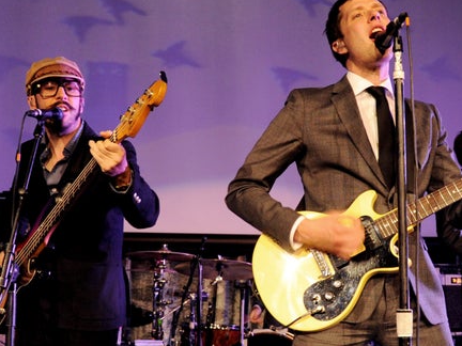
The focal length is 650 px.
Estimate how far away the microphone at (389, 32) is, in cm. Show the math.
Edge pixels: (408, 15), (376, 47)
Actual span across the line of sight ≈ 16.0 cm
Apparent span = √((408 - 376)² + (47 - 15)²) = 45 px
Distance = focal length · actual span / apparent span = 650 · 16.0 / 45 = 231.1 cm
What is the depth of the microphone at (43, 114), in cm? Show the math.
Edge pixels: (25, 115), (62, 112)
Actual span across the line of sight ≈ 16.7 cm
Apparent span = √((62 - 25)² + (115 - 112)²) = 37 px
Distance = focal length · actual span / apparent span = 650 · 16.7 / 37 = 293.4 cm
